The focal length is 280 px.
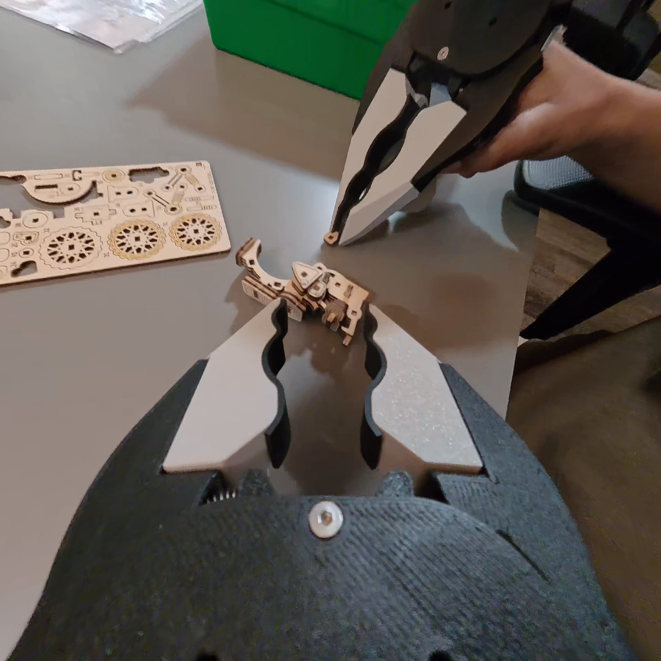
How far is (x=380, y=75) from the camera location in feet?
0.566

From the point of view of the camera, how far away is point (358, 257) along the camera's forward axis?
21.2cm

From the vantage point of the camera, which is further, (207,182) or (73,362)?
(207,182)

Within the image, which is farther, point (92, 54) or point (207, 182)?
point (92, 54)

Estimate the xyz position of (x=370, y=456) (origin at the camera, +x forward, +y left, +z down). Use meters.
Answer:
(0.080, -0.011, 0.036)

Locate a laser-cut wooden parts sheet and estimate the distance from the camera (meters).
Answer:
(107, 222), 0.184 meters

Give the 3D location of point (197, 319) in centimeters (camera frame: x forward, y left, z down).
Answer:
(17.0, 8.2, -0.7)

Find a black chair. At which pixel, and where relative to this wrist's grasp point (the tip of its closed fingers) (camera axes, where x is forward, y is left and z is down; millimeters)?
[590,200], offset (82, -220, -96)

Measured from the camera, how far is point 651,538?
134mm

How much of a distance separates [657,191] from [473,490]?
296 millimetres

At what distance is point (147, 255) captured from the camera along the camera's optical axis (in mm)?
179

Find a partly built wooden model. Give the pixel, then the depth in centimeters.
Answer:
(307, 289), 16.3 centimeters

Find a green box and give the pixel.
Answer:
(304, 35)

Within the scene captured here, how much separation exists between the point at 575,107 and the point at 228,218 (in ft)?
0.757

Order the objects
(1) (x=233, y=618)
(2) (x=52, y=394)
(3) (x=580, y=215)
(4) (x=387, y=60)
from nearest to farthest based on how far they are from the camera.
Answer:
(1) (x=233, y=618), (2) (x=52, y=394), (4) (x=387, y=60), (3) (x=580, y=215)

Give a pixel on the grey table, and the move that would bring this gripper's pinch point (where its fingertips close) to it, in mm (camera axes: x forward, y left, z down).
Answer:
(143, 357), offset (3, 105, 30)

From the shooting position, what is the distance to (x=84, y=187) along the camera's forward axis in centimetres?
19.1

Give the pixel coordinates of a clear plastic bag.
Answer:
(107,21)

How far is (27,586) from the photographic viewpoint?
0.112 meters

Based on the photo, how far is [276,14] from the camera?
254 mm

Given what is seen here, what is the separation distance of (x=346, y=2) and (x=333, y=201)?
169mm

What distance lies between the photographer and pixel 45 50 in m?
0.245

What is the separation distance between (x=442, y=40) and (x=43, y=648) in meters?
0.247
